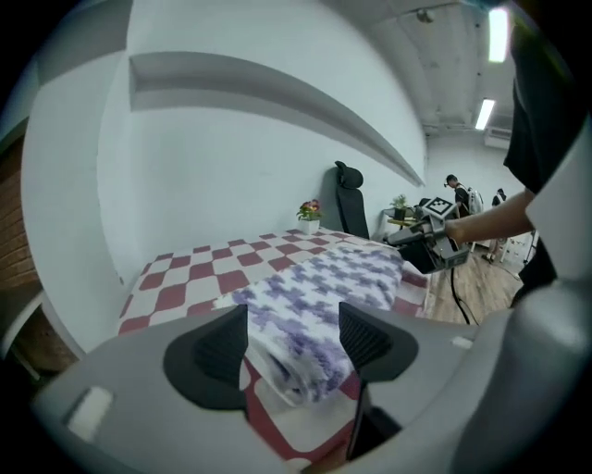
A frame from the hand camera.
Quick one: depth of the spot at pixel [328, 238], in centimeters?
58.8 cm
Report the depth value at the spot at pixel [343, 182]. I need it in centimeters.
76.6 cm
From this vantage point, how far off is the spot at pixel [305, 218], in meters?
0.617 m
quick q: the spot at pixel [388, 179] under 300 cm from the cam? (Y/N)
Y
